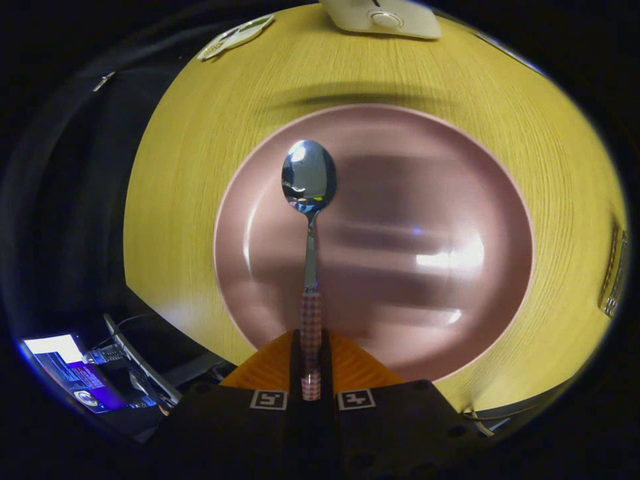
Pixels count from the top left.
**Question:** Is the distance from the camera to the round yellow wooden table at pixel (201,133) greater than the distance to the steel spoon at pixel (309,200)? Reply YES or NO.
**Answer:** YES

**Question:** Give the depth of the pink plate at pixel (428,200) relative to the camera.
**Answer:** Somewhere near 123 millimetres.

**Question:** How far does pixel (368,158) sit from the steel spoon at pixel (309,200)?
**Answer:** I'd say 52 millimetres.

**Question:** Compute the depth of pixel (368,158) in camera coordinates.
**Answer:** It's 133 millimetres away.

